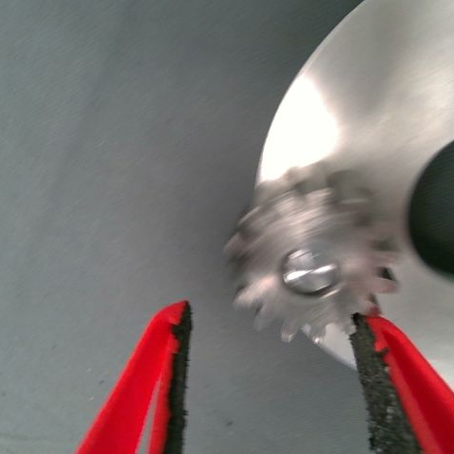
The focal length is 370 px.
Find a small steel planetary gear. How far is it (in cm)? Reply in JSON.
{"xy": [311, 255], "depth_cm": 9.1}
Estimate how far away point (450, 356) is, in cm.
12.3
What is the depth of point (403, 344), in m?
0.08
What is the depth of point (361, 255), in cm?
9.2
